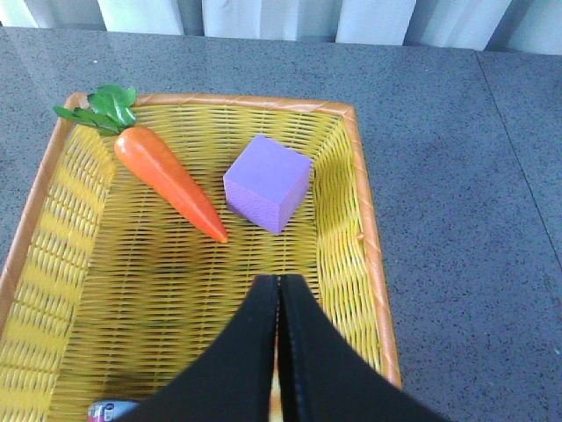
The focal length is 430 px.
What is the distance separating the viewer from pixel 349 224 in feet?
1.29

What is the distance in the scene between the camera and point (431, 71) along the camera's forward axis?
589 millimetres

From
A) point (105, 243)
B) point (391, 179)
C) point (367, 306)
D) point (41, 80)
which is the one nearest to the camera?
point (367, 306)

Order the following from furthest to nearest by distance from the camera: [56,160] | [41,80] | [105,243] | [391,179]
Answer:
[41,80]
[391,179]
[105,243]
[56,160]

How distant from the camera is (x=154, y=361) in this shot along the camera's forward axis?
0.36m

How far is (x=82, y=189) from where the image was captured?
40.6cm

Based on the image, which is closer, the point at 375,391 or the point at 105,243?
the point at 375,391

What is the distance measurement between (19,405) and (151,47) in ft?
1.47

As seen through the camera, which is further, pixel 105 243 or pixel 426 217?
pixel 426 217

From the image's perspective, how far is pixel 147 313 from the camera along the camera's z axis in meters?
0.38

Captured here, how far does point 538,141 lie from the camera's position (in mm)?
536

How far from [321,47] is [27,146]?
1.277ft

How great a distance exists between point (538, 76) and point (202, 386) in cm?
68.4

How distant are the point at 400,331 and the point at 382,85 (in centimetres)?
32.0

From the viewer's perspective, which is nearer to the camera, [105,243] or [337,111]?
[105,243]

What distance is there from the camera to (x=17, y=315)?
0.32 meters

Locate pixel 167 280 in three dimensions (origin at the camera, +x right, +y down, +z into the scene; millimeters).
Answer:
(-101, 73, 396)

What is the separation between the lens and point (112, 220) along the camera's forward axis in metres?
0.42

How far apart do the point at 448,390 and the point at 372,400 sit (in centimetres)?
36.3

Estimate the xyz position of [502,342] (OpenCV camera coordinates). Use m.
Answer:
(0.205, 0.129, 0.398)

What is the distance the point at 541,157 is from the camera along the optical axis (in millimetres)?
522

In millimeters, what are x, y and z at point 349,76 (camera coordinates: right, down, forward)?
(95, -165, 574)

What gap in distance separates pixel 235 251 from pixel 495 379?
10.09 inches
